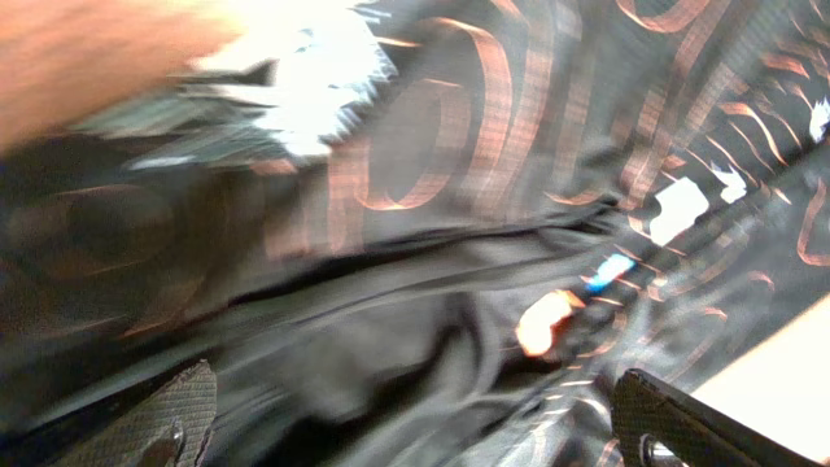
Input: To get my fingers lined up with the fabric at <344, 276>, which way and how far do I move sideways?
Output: 0.022 m left, more or less.
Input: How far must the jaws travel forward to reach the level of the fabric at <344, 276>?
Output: Approx. 0.043 m.
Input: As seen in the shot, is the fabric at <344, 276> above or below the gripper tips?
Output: In the shot, the fabric at <344, 276> is above the gripper tips.
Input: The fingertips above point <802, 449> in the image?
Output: Yes.
